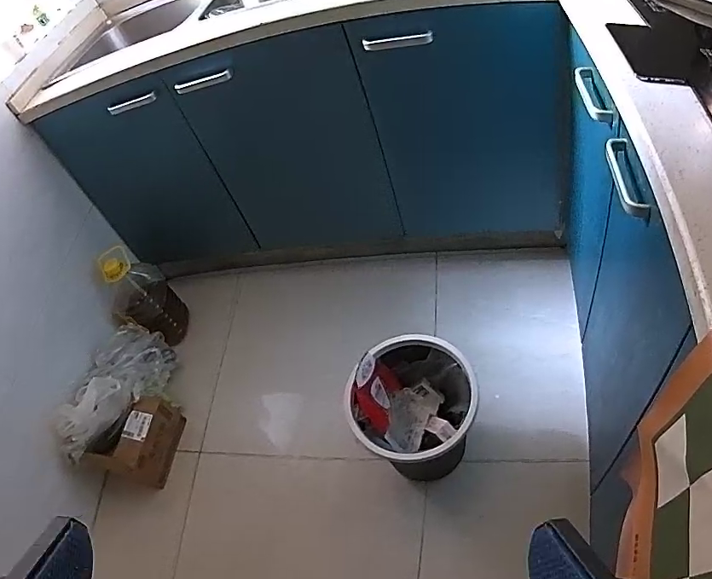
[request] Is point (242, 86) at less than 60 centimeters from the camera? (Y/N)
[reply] N
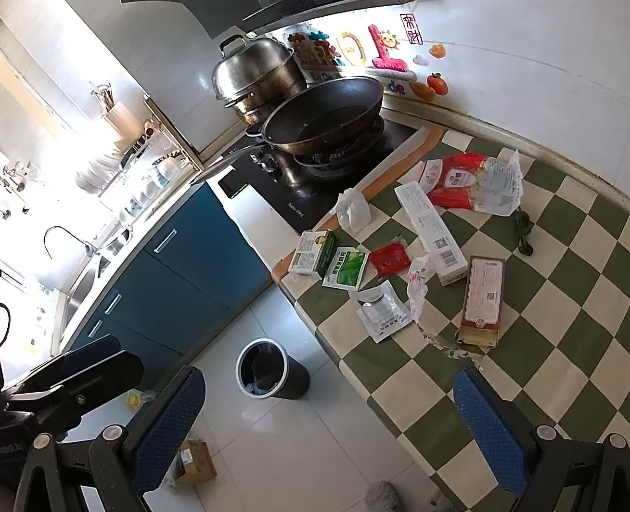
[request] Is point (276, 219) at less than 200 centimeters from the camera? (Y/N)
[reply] Y
